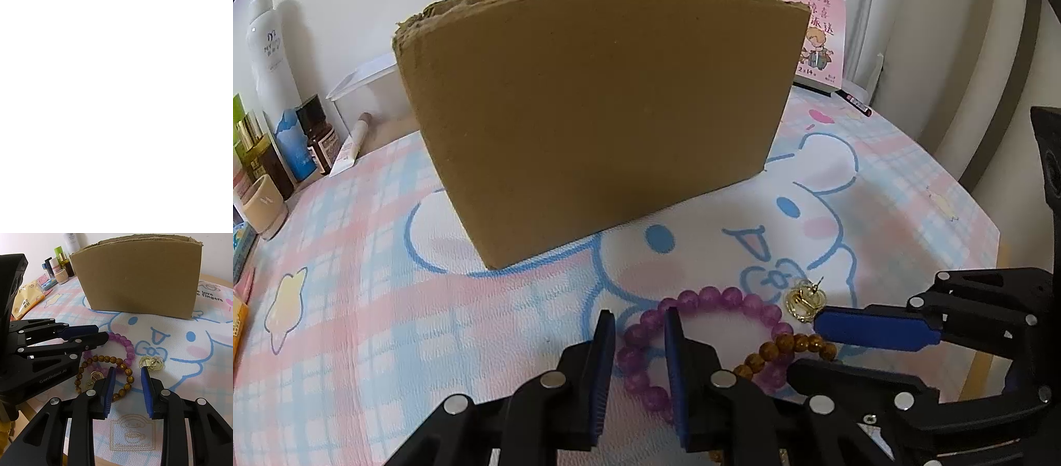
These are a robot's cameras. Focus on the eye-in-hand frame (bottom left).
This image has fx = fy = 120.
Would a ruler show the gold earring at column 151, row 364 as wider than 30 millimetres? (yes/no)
No.
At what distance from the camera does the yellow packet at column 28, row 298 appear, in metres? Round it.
0.27 metres or so.
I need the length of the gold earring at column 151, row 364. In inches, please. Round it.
1 inch end to end.
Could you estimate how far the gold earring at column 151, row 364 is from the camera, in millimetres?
It's 133 millimetres away.
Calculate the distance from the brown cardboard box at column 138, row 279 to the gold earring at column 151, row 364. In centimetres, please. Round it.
Around 11 centimetres, point to point.
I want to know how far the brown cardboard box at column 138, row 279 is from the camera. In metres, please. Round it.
Roughly 0.14 metres from the viewpoint.
